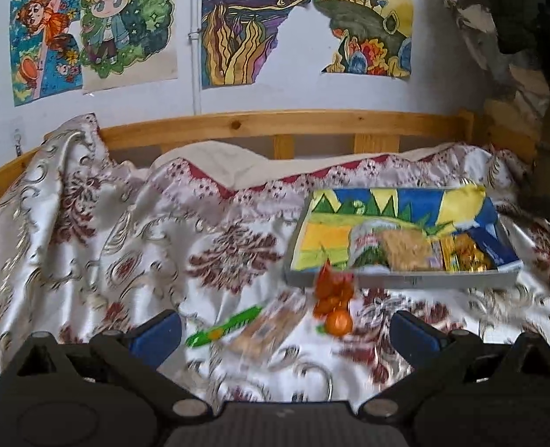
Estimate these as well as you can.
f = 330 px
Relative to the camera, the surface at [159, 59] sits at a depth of 68 centimeters.
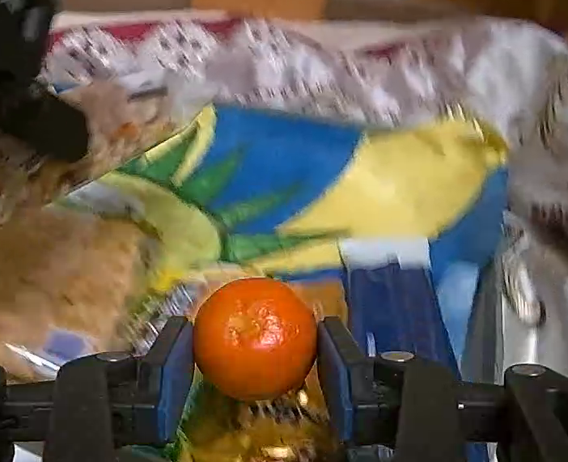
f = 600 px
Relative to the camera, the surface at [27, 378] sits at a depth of 18 centimeters.
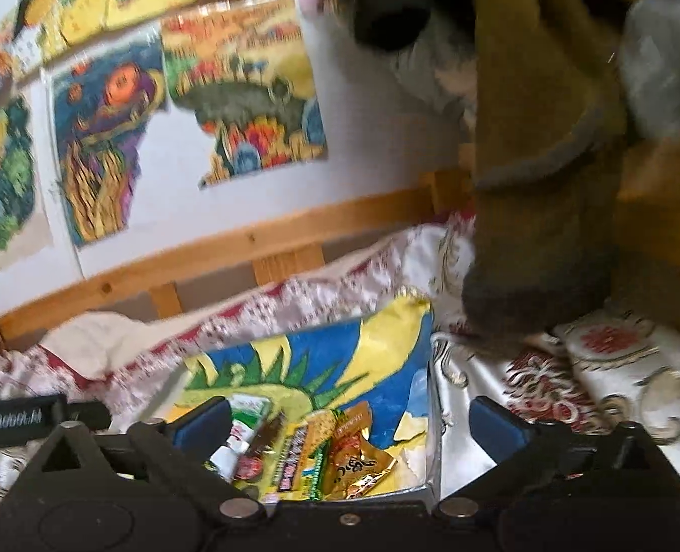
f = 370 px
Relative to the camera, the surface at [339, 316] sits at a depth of 49 centimeters.
